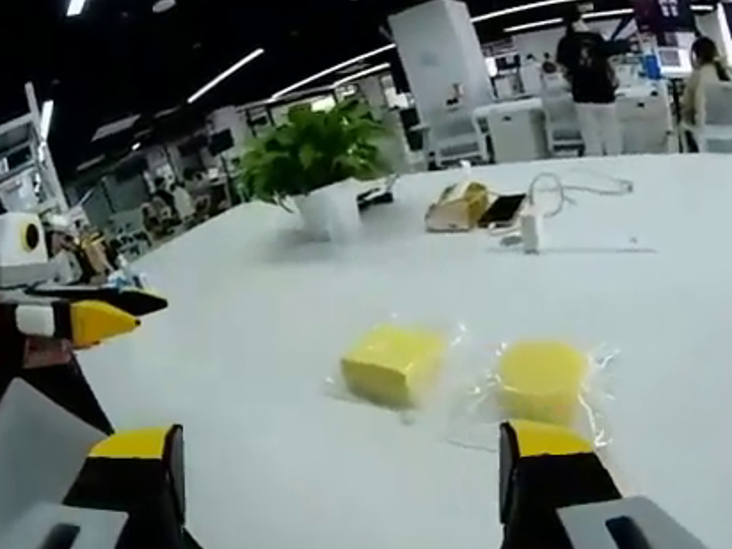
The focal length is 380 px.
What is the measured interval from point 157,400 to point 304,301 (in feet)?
0.983

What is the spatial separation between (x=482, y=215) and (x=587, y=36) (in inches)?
96.21

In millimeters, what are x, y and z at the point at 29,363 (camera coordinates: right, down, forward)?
(-305, 85, 231)

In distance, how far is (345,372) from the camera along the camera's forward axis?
0.388 meters

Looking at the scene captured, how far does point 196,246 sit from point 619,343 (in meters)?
1.457

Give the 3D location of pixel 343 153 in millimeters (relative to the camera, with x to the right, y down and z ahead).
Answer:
(-48, -272, 813)

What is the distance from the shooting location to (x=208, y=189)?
205.90 inches

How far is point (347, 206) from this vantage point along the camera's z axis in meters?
0.883

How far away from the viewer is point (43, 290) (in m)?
0.234

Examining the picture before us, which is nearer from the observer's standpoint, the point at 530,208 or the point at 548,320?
the point at 548,320

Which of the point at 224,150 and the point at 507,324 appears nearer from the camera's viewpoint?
the point at 507,324

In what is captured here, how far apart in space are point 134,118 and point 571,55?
5.466 m

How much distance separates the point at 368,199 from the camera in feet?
3.542

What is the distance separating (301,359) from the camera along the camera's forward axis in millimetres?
475

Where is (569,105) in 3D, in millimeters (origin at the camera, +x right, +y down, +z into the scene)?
(1722, -1382, 2564)

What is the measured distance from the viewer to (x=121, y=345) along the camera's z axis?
2.263 ft

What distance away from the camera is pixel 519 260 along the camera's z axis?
0.539 meters

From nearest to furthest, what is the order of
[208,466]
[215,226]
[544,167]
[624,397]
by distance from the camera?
[624,397], [208,466], [544,167], [215,226]

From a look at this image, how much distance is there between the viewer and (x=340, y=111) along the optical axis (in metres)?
0.819

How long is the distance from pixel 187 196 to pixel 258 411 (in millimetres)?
5558

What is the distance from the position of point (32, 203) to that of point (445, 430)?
2.551 meters

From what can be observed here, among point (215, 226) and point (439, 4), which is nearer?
point (215, 226)

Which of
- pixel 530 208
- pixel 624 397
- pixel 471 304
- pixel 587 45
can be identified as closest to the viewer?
pixel 624 397
